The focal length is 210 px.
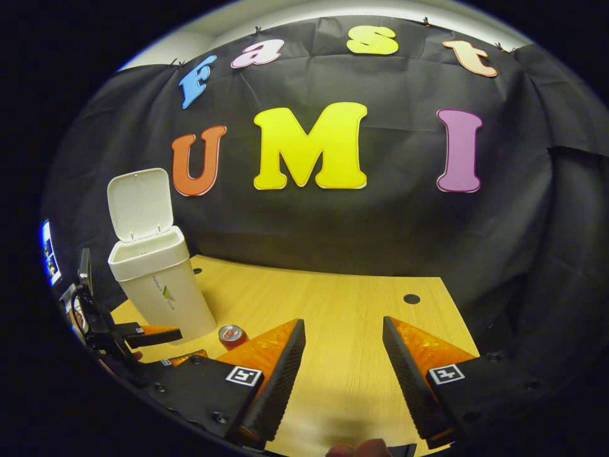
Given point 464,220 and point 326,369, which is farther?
point 464,220

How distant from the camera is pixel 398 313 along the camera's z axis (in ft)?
1.577

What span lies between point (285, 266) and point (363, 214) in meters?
0.370

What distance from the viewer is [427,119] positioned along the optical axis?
1.391ft

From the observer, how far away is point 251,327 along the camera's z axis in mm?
475

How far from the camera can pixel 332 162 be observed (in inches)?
21.87

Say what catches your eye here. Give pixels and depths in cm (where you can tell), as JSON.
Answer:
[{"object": "lit screen", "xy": [51, 257]}, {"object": "desk", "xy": [349, 304], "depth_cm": 55.0}, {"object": "can", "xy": [231, 334], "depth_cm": 32.8}]

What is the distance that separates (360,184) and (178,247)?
1.640 feet

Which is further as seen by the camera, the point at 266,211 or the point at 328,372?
the point at 266,211

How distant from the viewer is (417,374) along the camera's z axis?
2.27 inches

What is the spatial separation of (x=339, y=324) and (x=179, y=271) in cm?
41.6

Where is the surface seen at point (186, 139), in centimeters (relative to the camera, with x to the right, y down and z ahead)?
(-53.8, -43.0, 69.7)

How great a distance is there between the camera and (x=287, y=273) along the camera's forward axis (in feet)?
2.454

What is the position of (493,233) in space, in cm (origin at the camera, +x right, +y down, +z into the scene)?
(61.9, 1.2, 45.4)

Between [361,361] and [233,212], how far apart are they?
25.90 inches

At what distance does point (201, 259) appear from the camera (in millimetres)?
872

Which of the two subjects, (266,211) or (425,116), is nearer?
(425,116)

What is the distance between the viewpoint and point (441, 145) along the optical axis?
1.416 ft
